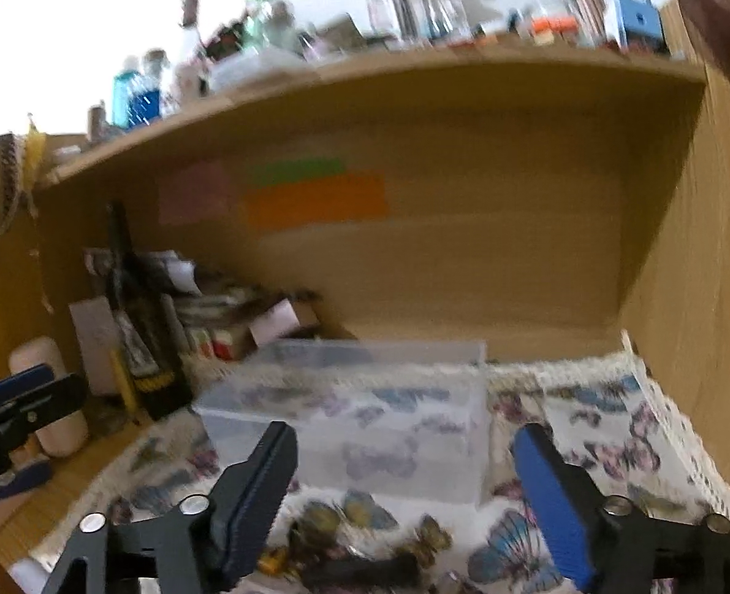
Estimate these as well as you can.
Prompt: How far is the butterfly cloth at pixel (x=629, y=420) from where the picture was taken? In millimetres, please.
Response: 309

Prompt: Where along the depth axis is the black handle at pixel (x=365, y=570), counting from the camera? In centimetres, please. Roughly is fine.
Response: 20

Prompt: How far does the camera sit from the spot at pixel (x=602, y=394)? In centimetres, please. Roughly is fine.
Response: 36

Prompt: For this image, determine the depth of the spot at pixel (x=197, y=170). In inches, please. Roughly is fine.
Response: 21

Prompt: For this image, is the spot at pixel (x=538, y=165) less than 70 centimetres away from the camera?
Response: yes

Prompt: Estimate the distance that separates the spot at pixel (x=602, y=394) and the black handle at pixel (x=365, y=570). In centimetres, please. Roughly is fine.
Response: 32

